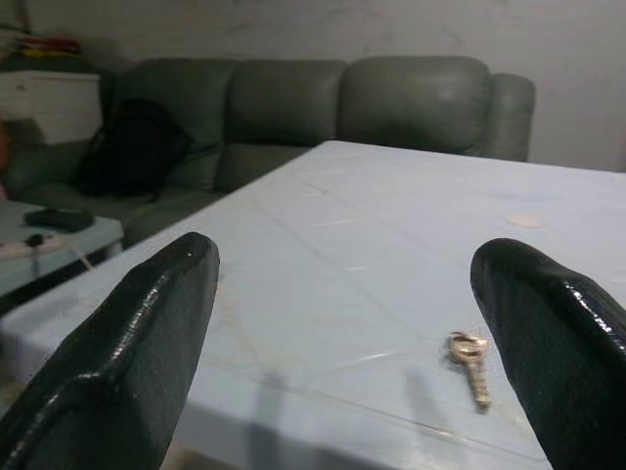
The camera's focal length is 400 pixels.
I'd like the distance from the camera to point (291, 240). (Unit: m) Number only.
0.442
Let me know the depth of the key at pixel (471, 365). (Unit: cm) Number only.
26.3
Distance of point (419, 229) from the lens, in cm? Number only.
48.2
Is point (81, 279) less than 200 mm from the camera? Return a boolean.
False
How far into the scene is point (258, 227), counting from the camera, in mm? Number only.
474
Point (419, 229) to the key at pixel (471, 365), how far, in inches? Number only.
9.4
